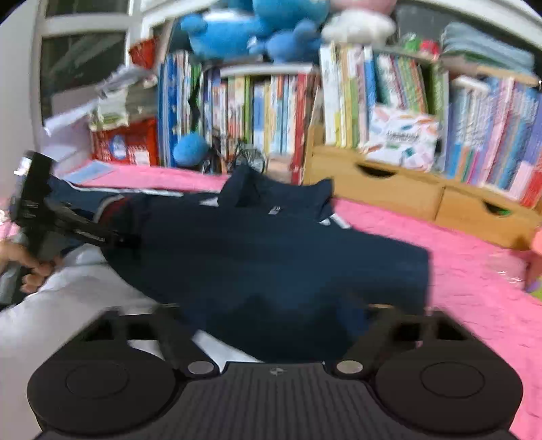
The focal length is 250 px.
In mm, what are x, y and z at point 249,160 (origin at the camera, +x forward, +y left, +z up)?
(518, 57, 156)

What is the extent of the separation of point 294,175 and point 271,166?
0.167 ft

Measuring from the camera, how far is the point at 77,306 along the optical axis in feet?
0.612

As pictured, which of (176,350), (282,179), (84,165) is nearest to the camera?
(176,350)

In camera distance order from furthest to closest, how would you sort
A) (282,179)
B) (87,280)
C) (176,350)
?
1. (282,179)
2. (87,280)
3. (176,350)

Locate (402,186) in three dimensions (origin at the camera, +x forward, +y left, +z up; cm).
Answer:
(38.1, -20.9, 7.9)

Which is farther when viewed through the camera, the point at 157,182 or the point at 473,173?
the point at 157,182

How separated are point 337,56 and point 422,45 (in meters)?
0.182

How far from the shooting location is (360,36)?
1.125 feet

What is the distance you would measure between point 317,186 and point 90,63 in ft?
2.883

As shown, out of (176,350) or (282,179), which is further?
(282,179)

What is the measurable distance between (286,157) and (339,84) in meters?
0.178

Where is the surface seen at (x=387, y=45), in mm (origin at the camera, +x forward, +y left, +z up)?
(343, -205, 350)

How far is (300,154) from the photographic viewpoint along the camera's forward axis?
444 mm

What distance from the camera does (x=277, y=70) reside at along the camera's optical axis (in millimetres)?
401

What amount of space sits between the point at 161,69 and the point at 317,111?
0.365 meters

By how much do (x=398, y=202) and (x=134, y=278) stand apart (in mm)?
398

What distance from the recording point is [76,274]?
0.225 m

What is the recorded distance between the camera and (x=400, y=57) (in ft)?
1.108

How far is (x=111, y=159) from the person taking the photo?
632 mm

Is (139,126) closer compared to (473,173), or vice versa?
(473,173)

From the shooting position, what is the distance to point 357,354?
62 mm

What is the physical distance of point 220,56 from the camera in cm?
42.7
